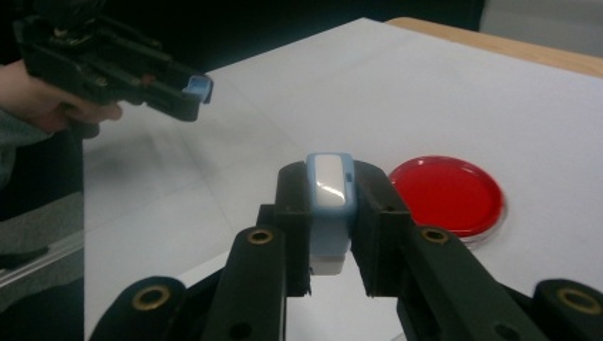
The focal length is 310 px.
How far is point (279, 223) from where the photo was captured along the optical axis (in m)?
0.07

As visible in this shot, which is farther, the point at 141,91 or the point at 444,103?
the point at 444,103

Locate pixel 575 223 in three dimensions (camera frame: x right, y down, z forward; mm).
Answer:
(176, 35, 197)

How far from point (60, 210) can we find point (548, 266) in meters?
1.60

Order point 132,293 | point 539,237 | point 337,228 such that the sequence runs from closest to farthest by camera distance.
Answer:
point 132,293 < point 337,228 < point 539,237

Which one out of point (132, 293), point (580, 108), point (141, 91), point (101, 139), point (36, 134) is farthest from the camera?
point (101, 139)

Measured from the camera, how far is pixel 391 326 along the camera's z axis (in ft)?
0.55

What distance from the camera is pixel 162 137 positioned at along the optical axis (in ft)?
1.17

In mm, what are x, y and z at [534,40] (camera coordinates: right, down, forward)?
(1066, -593, 1402)

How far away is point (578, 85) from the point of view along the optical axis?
31.1 cm

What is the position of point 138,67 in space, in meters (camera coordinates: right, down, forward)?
(-0.139, -0.088, 0.263)

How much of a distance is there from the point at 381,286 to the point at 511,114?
296 millimetres

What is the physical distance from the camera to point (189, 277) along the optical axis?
0.689ft

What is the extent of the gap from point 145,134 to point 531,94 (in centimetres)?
42.5

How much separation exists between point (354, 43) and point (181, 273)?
0.42 meters

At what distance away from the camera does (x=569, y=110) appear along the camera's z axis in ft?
0.93

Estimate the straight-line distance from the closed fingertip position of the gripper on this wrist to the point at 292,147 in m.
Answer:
0.20

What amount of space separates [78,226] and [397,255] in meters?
1.45

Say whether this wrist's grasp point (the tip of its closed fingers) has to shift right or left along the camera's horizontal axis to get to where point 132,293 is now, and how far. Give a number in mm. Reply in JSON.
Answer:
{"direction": "left", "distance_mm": 38}

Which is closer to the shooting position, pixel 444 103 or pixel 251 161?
pixel 251 161

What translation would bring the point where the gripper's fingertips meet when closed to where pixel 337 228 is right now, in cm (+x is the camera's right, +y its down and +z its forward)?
(0.1, 0.9, -3.0)

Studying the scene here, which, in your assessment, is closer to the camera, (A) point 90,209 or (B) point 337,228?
(B) point 337,228

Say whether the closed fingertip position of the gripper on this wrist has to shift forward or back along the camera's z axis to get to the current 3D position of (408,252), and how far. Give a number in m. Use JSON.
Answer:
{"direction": "back", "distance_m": 0.046}

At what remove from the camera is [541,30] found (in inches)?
53.74

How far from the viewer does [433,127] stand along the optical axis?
0.972ft

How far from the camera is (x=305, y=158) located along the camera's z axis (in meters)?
0.29
